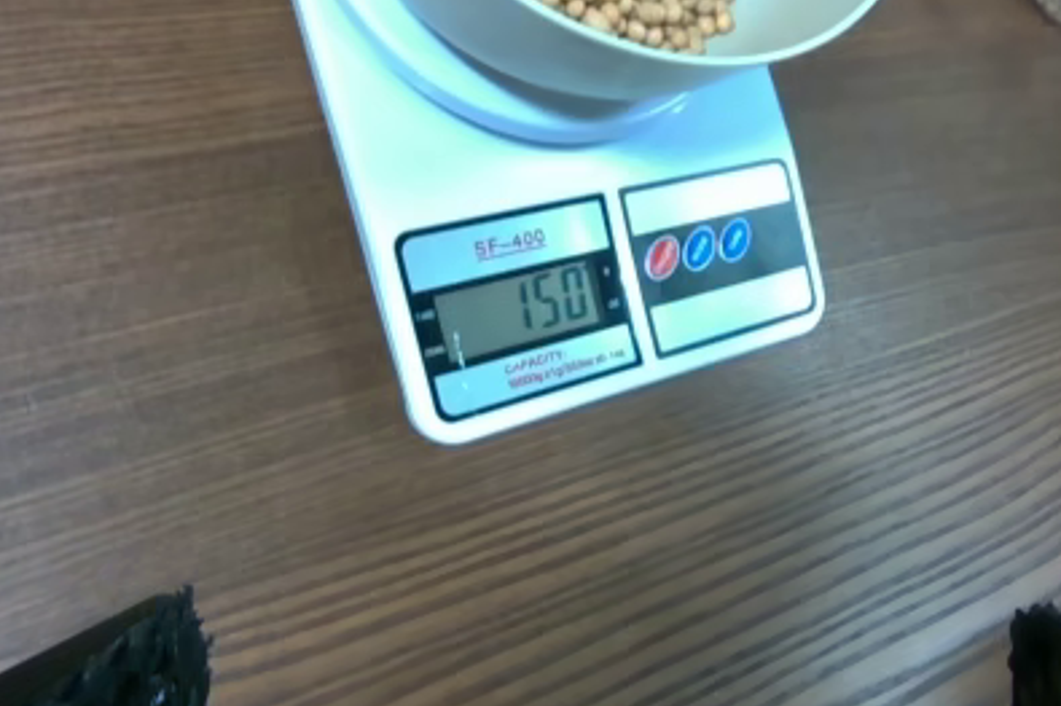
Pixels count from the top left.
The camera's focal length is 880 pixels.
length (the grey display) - 2 inches.
